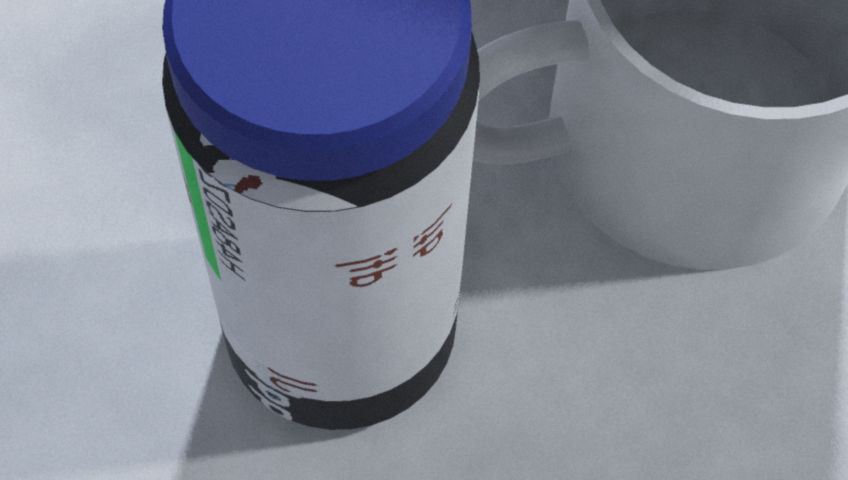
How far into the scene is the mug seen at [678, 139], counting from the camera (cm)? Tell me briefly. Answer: Somewhere near 36 cm.
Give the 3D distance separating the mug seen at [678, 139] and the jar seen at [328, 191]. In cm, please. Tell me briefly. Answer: Best guess: 11 cm.
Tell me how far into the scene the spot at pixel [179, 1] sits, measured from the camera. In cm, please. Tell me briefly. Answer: 27 cm or so.
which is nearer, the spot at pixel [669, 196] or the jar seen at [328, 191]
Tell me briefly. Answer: That's the jar seen at [328, 191].
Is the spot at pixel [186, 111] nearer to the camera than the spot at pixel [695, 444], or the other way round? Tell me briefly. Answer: I'd say the spot at pixel [186, 111].
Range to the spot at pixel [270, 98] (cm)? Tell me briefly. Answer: It's roughly 27 cm from the lens.
